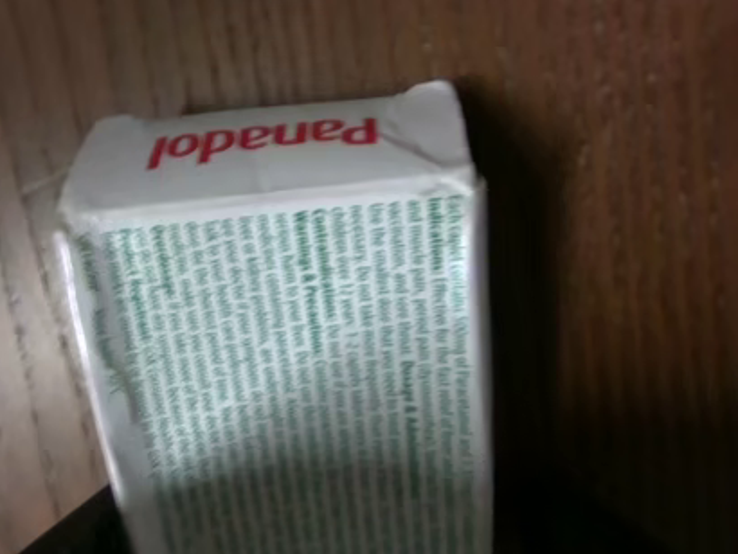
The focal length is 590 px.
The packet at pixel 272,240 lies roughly 5 centimetres from the fingertips.
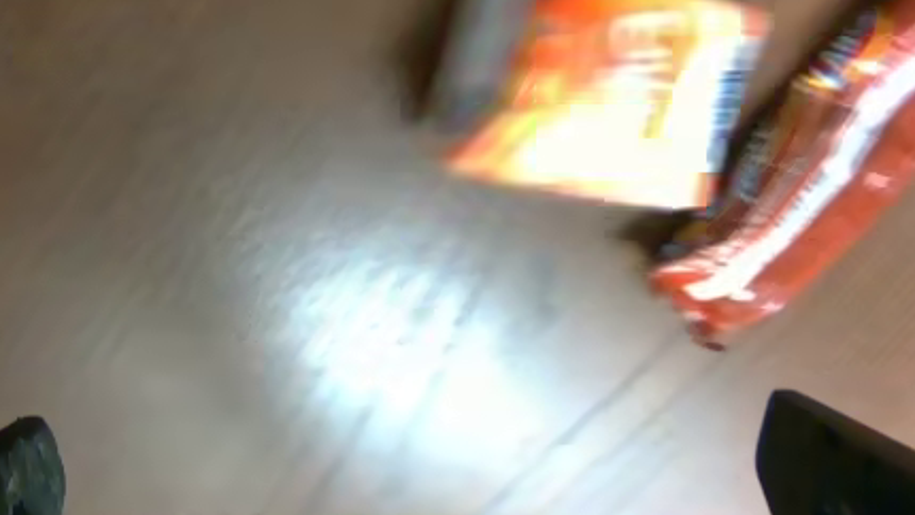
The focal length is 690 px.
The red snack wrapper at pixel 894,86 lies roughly 22 centimetres from the fingertips.
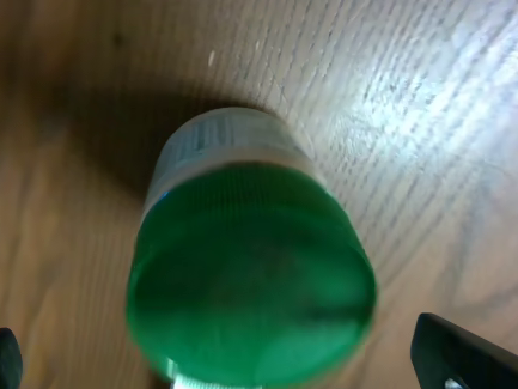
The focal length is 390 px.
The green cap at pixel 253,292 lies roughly 2 centimetres from the fingertips.
